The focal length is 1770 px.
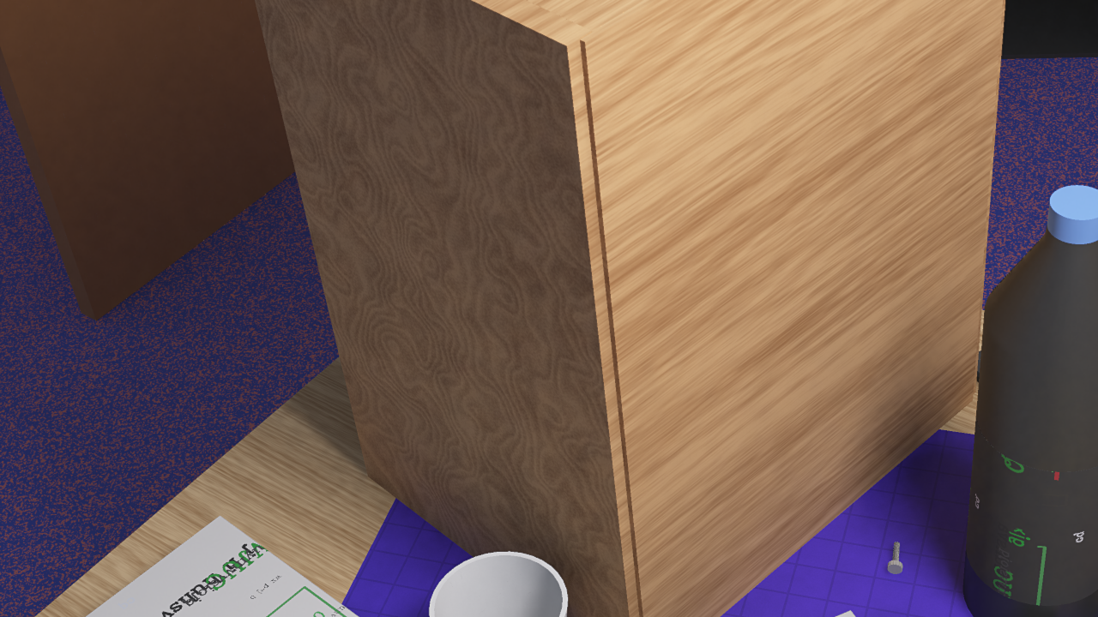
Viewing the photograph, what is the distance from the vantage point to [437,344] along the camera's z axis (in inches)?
41.99

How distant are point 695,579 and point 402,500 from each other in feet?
0.799

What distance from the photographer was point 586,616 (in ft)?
3.638

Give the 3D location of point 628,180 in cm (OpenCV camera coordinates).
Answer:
(3.9, -6.3, 87.3)

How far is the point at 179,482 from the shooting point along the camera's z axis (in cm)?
227.2

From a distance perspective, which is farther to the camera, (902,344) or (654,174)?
(902,344)

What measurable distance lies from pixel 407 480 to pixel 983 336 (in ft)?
1.376

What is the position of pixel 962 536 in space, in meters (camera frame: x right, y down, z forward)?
(0.272, 0.150, 1.166)

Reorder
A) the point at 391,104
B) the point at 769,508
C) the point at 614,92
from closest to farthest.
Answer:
the point at 614,92 → the point at 391,104 → the point at 769,508

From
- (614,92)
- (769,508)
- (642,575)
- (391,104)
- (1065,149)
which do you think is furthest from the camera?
(1065,149)

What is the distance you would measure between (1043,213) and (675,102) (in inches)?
69.27

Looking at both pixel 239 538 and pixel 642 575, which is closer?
pixel 642 575

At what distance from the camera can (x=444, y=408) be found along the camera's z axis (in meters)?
1.106

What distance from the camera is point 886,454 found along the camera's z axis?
47.35 inches

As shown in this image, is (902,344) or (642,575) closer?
(642,575)

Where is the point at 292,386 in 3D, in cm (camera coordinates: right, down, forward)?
(-34.5, 10.6, 239.1)

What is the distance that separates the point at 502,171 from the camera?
905 millimetres

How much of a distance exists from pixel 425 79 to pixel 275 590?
1.229ft

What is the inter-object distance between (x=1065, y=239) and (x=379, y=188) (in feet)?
1.245

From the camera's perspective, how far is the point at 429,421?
113.4cm

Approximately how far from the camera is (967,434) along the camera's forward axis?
1237mm

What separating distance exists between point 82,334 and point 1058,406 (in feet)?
5.972

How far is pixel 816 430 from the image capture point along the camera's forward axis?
1118 mm
